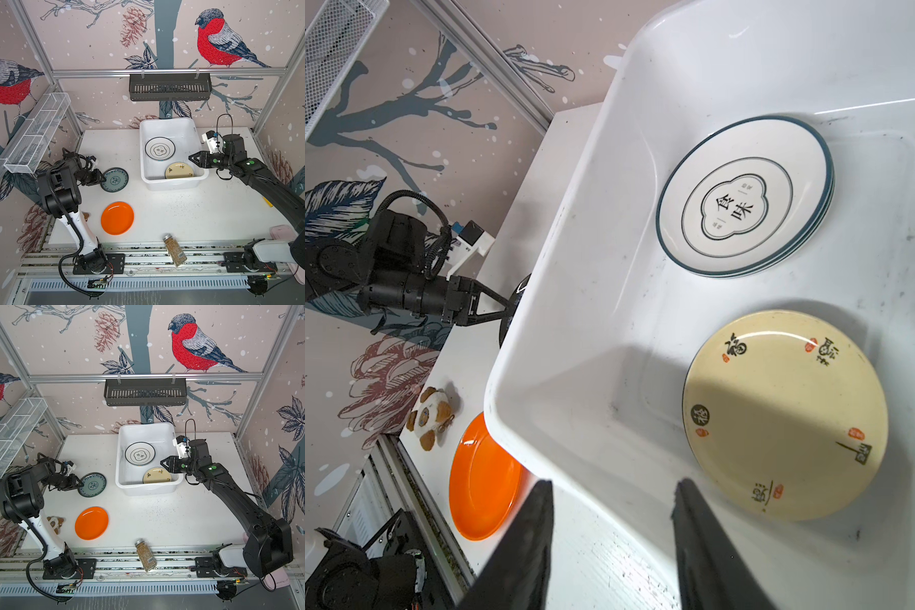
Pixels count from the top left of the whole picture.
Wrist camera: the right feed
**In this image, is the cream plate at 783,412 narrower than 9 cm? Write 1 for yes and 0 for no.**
0

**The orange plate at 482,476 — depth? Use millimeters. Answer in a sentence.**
The z-distance from the camera to the orange plate at 482,476 is 480 mm.

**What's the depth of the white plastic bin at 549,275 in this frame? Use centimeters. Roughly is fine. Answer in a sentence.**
From the lens, the white plastic bin at 549,275 is about 33 cm away.

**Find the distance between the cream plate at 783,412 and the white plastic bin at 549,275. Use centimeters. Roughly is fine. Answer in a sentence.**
distance from the cream plate at 783,412 to the white plastic bin at 549,275 is roughly 23 cm

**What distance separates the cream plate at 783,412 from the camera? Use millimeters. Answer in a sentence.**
Relative to the camera, the cream plate at 783,412 sits at a depth of 278 mm.

